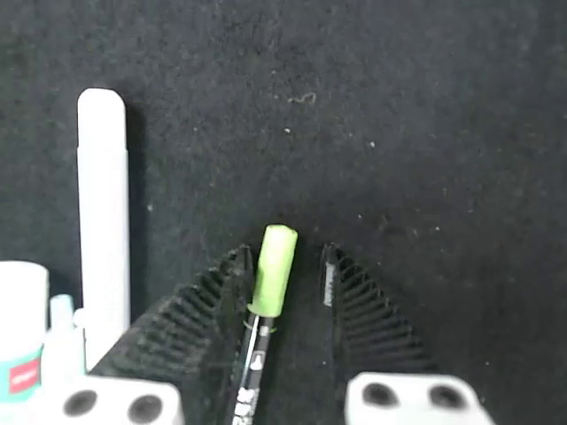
Question: what depth is the green-capped pen at (x=273, y=266) at
[mm]
Answer: 124 mm

Question: what depth is pixel (x=388, y=331) at
[mm]
Answer: 98 mm

Question: what depth is pixel (x=40, y=381) at
[mm]
Answer: 135 mm

Question: what depth is pixel (x=461, y=26) at
[mm]
Answer: 120 mm

Question: what depth is pixel (x=209, y=318) at
[mm]
Answer: 102 mm

Question: what depth is pixel (x=377, y=43) at
[mm]
Answer: 121 mm

Question: Let me know whether pixel (x=141, y=240) is farther from the camera than 80 mm.
Answer: Yes

Question: Pixel (x=458, y=334) — depth, in mm?
Answer: 139 mm

